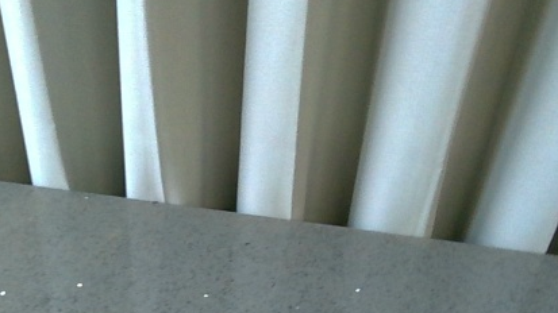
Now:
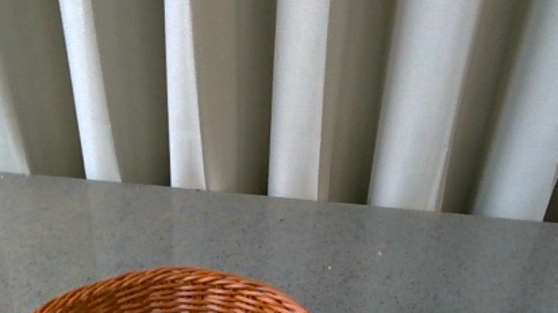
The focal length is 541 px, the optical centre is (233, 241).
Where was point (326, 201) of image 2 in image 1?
[300, 221]
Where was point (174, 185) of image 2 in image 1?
[130, 195]
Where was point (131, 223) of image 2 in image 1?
[72, 242]
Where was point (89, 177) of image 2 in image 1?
[34, 182]
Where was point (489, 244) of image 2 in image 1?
[485, 282]
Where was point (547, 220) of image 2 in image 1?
[551, 252]
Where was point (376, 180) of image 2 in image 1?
[359, 198]
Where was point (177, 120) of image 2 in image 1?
[131, 123]
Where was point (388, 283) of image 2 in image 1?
out of view
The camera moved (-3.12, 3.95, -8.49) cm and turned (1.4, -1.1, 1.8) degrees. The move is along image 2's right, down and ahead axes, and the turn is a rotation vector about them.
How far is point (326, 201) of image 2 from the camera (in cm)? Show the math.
In image 1: (300, 221)
Lens distortion: small
Without the rotation = (300, 221) rotated by (-1.4, 1.1, -1.8) degrees = (310, 232)
Shift in y = 232 − 201 = 31 px
Pixels from centre = 232 − 241 = -9 px
Depth = (focal length × move down − pixels from centre × move ahead) / shift = (541 × 3.95 − (-9) × (-8.49)) / 31 = (2136.95 − 76.41) / 31 = 2060.54 / 31 = 66.5 cm
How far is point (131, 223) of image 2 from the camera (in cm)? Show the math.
In image 1: (72, 242)
Lens distortion: small
Without the rotation = (72, 242) rotated by (-1.4, 1.1, -1.8) degrees = (83, 260)
Shift in x = 83 − 131 = -48 px
Pixels from centre = 83 − 233 = -150 px
Depth = (focal length × move right − pixels from centre × move ahead) / shift = (541 × (-3.12) − (-150) × (-8.49)) / (-48) = (-1687.92 − 1273.5) / (-48) = -2961.42 / (-48) = 61.7 cm
